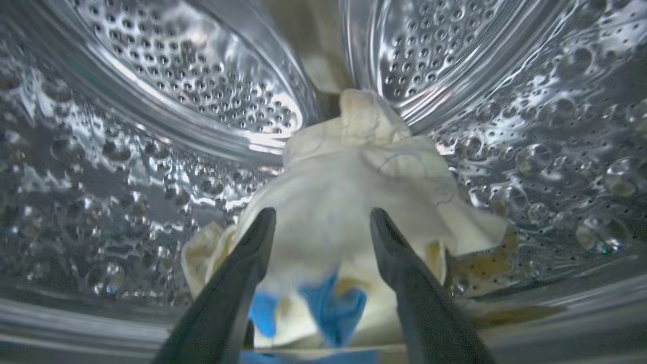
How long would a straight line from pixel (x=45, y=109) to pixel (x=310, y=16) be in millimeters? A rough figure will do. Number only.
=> 232
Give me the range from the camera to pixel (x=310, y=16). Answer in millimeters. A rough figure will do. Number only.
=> 218
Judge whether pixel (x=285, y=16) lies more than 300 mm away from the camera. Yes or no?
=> no
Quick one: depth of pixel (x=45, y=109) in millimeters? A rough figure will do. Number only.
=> 187
